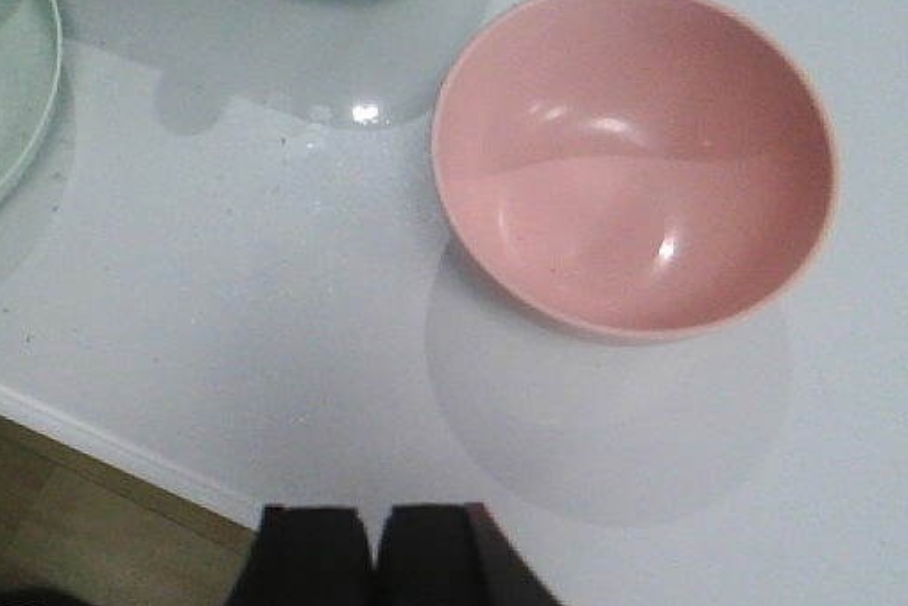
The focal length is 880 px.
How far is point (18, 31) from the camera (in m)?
0.375
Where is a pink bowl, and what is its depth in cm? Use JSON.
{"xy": [633, 149], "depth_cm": 35.1}
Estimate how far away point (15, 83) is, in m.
0.367
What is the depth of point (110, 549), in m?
1.099
